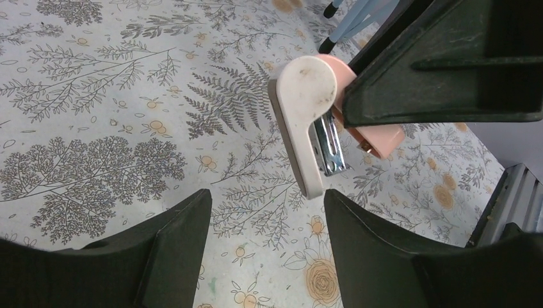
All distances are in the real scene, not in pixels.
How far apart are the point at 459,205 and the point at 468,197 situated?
35mm

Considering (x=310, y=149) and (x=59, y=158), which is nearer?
(x=310, y=149)

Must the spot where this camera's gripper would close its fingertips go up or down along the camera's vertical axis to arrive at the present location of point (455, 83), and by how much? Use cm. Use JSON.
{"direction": "up", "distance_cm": 5.0}

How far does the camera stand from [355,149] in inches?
14.85

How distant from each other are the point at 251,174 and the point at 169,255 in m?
0.20

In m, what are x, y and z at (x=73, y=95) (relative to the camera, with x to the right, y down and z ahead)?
(-0.182, -0.055, 0.248)

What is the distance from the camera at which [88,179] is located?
0.22m

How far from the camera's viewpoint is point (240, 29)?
0.39 meters

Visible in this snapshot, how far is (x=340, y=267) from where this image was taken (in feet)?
0.38

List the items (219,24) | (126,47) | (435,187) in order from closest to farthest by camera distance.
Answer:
(126,47) < (219,24) < (435,187)

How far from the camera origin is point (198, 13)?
1.223 feet

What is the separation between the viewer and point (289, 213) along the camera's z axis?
0.943 ft

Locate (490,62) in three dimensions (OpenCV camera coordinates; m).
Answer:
(0.088, -0.038, 0.110)

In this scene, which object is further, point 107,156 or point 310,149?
point 107,156

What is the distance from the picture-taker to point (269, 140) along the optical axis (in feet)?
1.05

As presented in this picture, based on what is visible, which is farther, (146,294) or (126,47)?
(126,47)

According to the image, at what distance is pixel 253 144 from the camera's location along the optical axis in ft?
1.01

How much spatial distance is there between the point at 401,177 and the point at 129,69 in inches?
14.58

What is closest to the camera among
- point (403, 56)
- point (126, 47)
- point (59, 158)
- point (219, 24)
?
point (403, 56)

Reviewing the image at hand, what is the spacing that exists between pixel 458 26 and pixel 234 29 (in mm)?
334

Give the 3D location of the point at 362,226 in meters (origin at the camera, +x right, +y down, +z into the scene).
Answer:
(0.029, 0.023, 0.089)

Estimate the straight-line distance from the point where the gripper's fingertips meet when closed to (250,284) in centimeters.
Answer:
12.8

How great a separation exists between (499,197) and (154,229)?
0.59 metres

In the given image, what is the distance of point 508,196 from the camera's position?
0.49 meters

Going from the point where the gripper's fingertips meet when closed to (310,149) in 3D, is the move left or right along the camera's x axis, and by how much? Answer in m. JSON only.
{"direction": "right", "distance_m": 0.018}

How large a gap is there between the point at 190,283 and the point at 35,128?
0.21 m

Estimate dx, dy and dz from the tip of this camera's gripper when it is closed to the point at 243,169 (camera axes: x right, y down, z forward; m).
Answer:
(-0.029, -0.005, 0.139)
